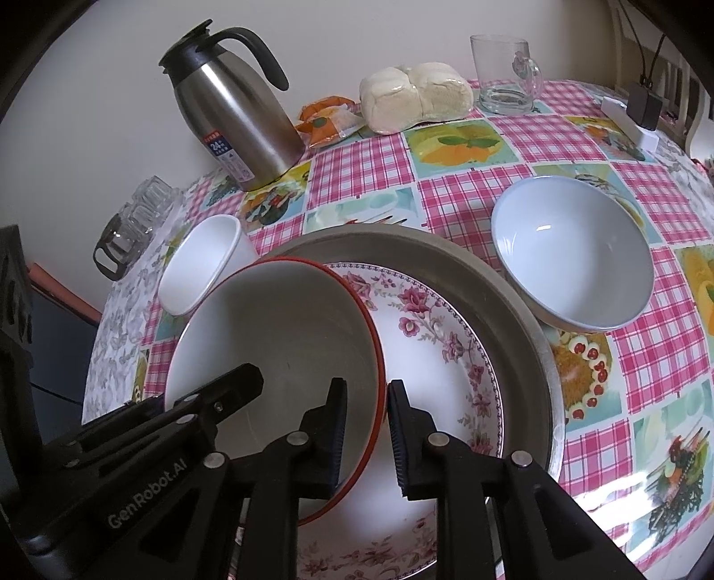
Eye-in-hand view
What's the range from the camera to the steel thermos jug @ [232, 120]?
0.258 meters from the camera.
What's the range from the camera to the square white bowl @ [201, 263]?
0.268 meters from the camera.
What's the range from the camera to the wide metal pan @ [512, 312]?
0.110 meters from the camera.
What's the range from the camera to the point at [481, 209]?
0.210 meters from the camera.
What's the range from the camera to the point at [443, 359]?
0.129 meters from the camera.
